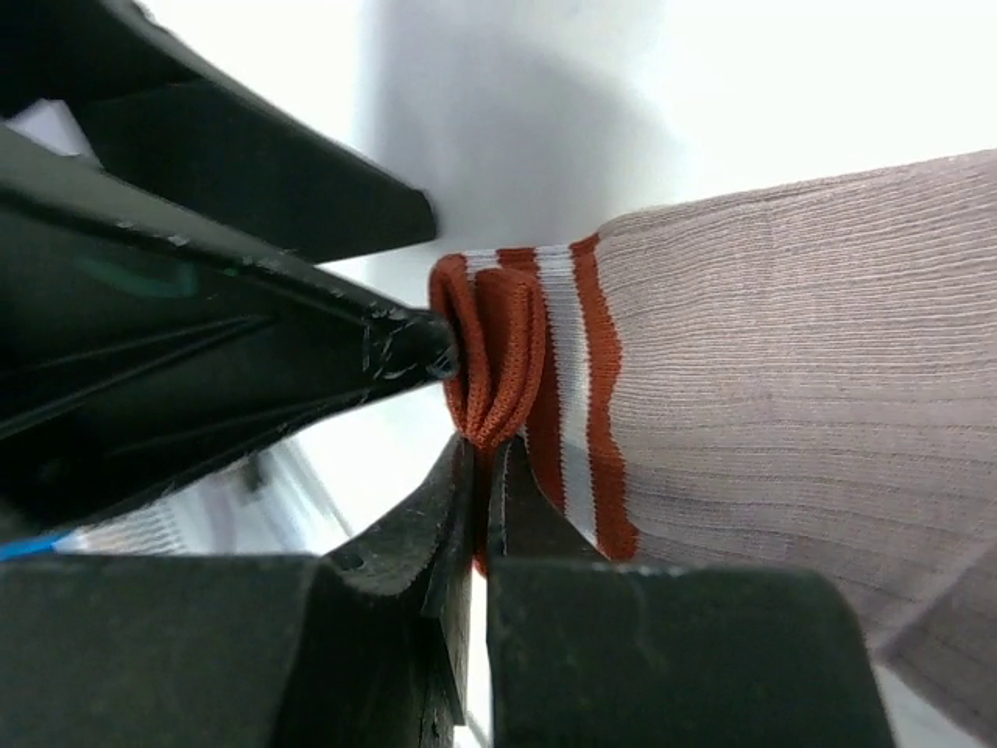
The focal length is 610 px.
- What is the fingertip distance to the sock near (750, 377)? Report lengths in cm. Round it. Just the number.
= 6
